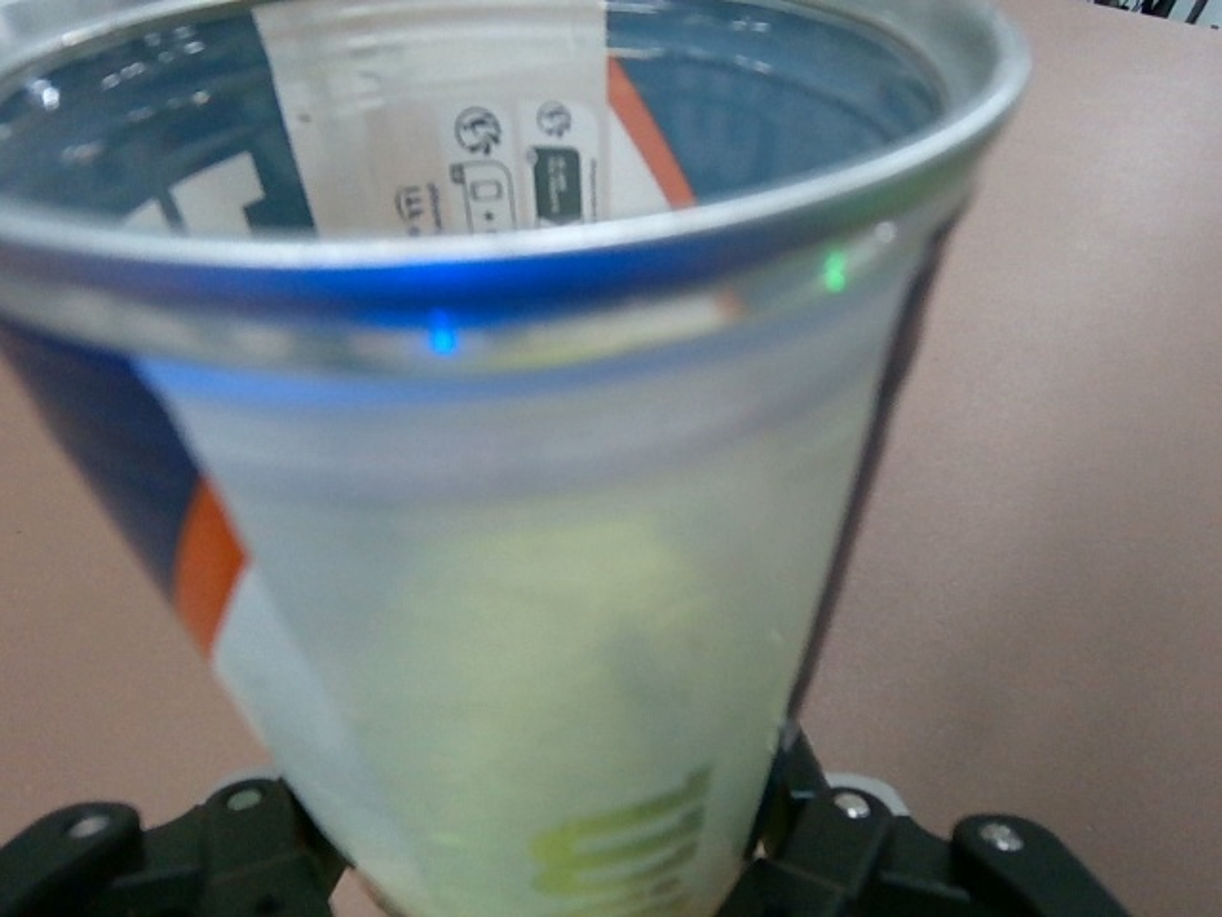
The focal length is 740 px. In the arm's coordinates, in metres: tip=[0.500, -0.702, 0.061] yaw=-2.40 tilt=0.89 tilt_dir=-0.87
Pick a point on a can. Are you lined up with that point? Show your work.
Can: pixel (535, 383)
Going straight down, the gripper lands at: (572, 841)
Gap right in the picture ≈ -0.001 m
Gap up in the picture ≈ -0.019 m (as if seen from straight overhead; perspective puts the point's pixel above the landing spot)
Picture right, in the arm's axes = (cos(yaw), sin(yaw)) = (cos(-2.40), sin(-2.40)) = (-0.737, -0.675)
Picture up, in the arm's axes = (-sin(yaw), cos(yaw)) = (0.675, -0.737)
Move = gap right * picture right + gap up * picture up = -0.001 * (-0.737, -0.675) + (-0.019) * (0.675, -0.737) = (-0.012, 0.015) m
New position = tip + move = (0.500, -0.702) + (-0.012, 0.015) = (0.488, -0.687) m
Length of the move = sqrt((-0.012)^2 + 0.015^2) = 0.019 m
Lined up (within 0.02 m)? 0.019 < 0.02, so yes
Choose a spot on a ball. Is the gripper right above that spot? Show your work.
Ball: pixel (573, 648)
Going straight down, the gripper lands at: (572, 841)
Gap right in the picture ≈ 0.003 m
Gap up in the picture ≈ -0.031 m (as if seen from straight overhead; perspective puts the point's pixel above the landing spot)
Picture right, in the arm's axes = (cos(yaw), sin(yaw)) = (cos(-2.40), sin(-2.40)) = (-0.737, -0.675)
Picture up, in the arm's axes = (-sin(yaw), cos(yaw)) = (0.675, -0.737)
Move = gap right * picture right + gap up * picture up = 0.003 * (-0.737, -0.675) + (-0.031) * (0.675, -0.737) = (-0.023, 0.021) m
New position = tip + move = (0.500, -0.702) + (-0.023, 0.021) = (0.477, -0.681) m
Length of the move = sqrt((-0.023)^2 + 0.021^2) = 0.031 m
Lined up (within 0.02 m)? 0.031 >= 0.02, so no
